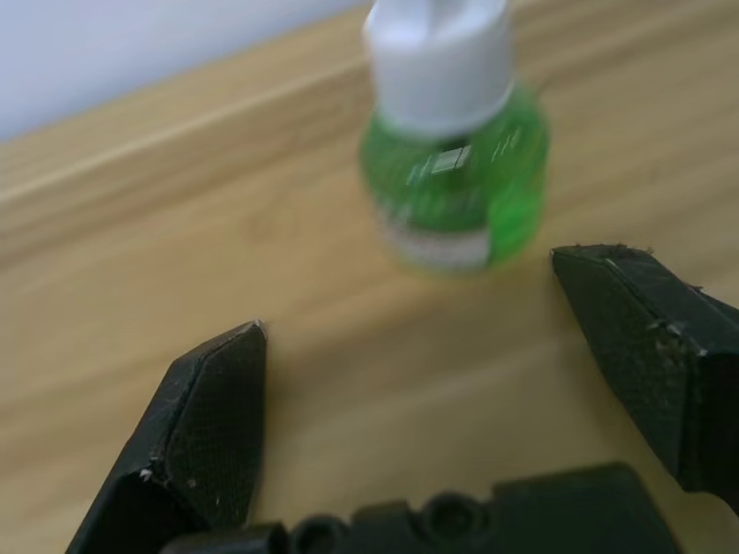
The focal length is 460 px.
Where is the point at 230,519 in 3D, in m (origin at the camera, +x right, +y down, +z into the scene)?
(-0.022, 0.038, 0.072)

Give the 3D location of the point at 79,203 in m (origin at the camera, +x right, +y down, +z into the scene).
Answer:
(-0.119, -0.032, 0.183)

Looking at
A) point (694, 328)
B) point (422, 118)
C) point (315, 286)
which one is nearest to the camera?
point (694, 328)

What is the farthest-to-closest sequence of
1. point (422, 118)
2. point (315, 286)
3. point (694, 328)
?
1. point (315, 286)
2. point (422, 118)
3. point (694, 328)

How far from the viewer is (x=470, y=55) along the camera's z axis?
0.07 meters

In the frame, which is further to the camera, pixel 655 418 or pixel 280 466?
pixel 280 466

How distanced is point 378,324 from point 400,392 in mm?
20

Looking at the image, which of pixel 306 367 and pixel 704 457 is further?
pixel 306 367

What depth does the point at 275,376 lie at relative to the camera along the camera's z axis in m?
0.11

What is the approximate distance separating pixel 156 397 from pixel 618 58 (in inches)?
6.48

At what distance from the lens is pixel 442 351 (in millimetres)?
113

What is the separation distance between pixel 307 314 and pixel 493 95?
2.84 inches

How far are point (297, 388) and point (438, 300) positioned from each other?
43 millimetres

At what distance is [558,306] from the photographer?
0.361 feet

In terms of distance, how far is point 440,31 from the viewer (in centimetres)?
7.3

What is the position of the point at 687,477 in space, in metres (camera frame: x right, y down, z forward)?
(0.048, 0.030, 0.068)

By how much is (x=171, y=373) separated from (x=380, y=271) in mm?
66

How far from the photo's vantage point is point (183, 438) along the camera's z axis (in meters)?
0.07

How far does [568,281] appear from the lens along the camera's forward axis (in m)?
0.10

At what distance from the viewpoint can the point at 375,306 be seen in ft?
0.41

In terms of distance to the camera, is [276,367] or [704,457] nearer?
[704,457]

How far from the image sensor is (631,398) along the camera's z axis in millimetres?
76

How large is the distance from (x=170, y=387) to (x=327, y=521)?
3.4 centimetres
